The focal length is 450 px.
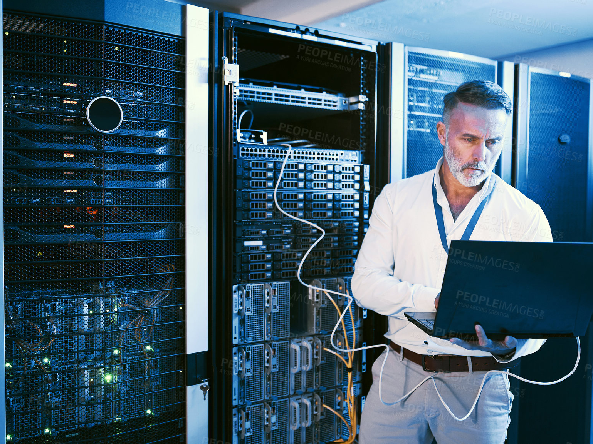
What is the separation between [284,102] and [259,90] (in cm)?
10

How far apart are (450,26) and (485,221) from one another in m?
1.69

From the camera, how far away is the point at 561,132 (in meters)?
2.11

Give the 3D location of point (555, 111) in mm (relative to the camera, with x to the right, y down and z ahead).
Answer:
(1211, -518, 2090)

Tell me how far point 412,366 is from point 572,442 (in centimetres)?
137

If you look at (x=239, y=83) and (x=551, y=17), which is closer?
(x=239, y=83)

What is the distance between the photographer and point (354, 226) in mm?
1762

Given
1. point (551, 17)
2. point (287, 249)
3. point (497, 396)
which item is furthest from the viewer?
point (551, 17)

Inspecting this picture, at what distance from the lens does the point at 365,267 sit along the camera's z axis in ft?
4.95

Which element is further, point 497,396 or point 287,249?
point 287,249

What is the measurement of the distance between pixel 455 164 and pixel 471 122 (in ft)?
0.46

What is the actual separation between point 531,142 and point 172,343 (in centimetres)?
175

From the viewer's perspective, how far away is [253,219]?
5.10 ft

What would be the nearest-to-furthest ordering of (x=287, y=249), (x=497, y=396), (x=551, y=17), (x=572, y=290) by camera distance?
1. (x=572, y=290)
2. (x=497, y=396)
3. (x=287, y=249)
4. (x=551, y=17)

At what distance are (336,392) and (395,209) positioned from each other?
755mm

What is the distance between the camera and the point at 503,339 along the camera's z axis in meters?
1.17

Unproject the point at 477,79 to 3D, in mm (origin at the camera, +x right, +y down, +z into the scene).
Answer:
(783, -620, 1942)

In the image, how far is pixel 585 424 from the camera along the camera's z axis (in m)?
2.21

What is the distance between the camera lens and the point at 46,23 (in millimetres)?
1271

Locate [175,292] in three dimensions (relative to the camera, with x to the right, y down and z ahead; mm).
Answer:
(-393, 231, 1476)

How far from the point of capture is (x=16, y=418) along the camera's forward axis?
1.28 m

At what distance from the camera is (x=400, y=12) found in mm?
2410

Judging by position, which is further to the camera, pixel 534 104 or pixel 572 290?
pixel 534 104
